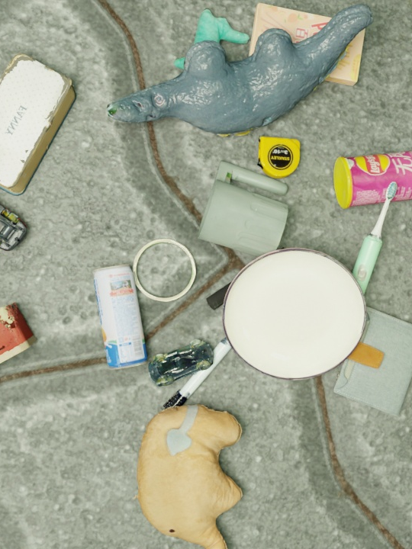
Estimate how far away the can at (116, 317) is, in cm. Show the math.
Endpoints: (111, 266), (127, 366)
Real size ≈ 13.6 cm
Size in the image = √((127 − 111)² + (366 − 266)²) = 101 px
Focal length ≈ 700 px
Depth = focal length × real size ÷ size in the image = 700 × 13.6 ÷ 101 = 94.3 cm
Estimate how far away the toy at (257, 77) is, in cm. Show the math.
Endpoints: (108, 105), (342, 55)
Real size ≈ 31.6 cm
Size in the image = √((342 − 108)² + (105 − 55)²) = 239 px
Depth = focal length × real size ÷ size in the image = 700 × 31.6 ÷ 239 = 92.6 cm
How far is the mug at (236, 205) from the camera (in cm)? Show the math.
Endpoints: (208, 200), (285, 226)
Real size ≈ 11.1 cm
Size in the image = √((285 − 208)² + (226 − 200)²) = 81 px
Depth = focal length × real size ÷ size in the image = 700 × 11.1 ÷ 81 = 95.9 cm
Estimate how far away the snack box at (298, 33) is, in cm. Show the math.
Endpoints: (251, 33), (361, 57)
Real size ≈ 15.9 cm
Size in the image = √((361 − 251)² + (57 − 33)²) = 113 px
Depth = focal length × real size ÷ size in the image = 700 × 15.9 ÷ 113 = 98.5 cm
